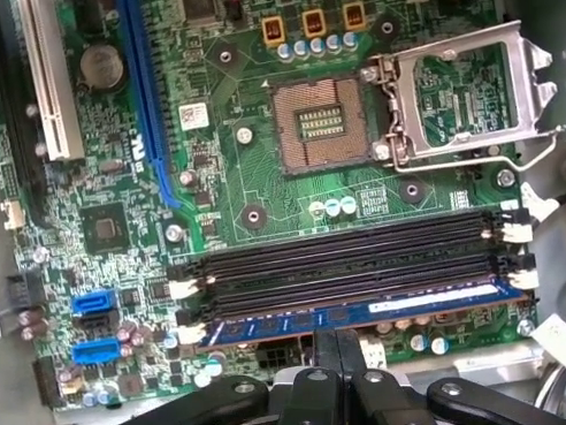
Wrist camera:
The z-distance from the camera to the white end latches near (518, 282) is 192 mm.
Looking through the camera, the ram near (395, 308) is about 186 mm away.
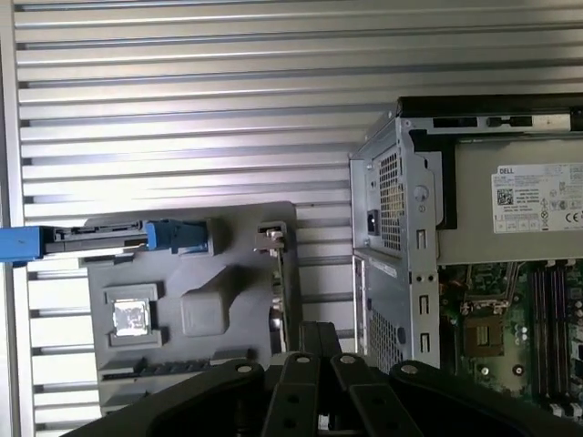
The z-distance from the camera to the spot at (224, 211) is 370 mm.
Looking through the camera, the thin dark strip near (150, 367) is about 366 mm away.
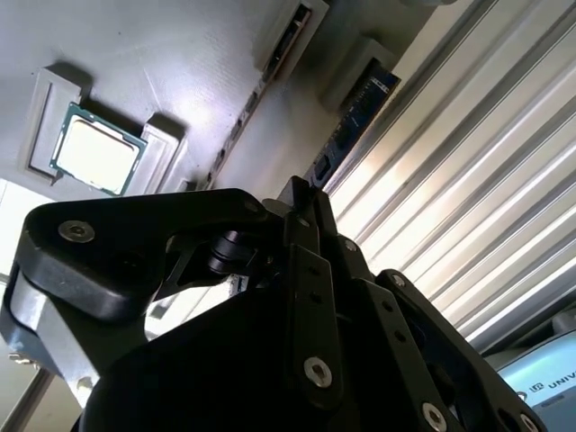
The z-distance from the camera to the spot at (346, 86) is 158 mm.
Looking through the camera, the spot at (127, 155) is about 174 mm away.
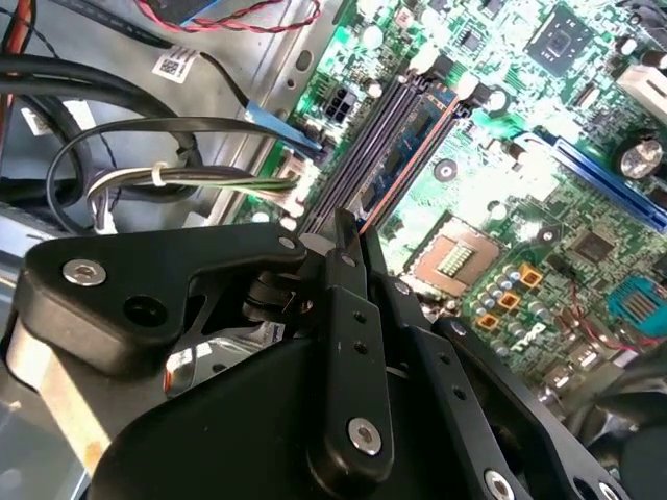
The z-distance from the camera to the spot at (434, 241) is 225 mm.
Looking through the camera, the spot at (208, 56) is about 179 mm away.
